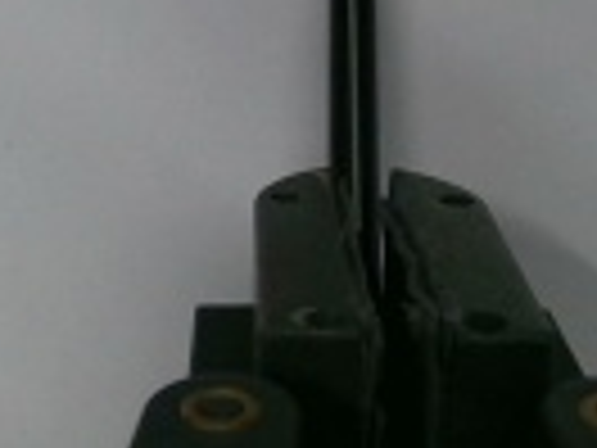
Which of the surface at x=38, y=305 and the surface at x=232, y=350 is at the greater distance from the camera?
A) the surface at x=38, y=305
B) the surface at x=232, y=350
-> A) the surface at x=38, y=305
Based on this photo, what's the distance between the surface at x=79, y=29 and the surface at x=490, y=11?
A) 0.05 m
B) 0.09 m
-> A) 0.05 m
Verify: the surface at x=490, y=11 has smaller depth from the camera than the surface at x=300, y=386.
A) Yes
B) No
-> B) No
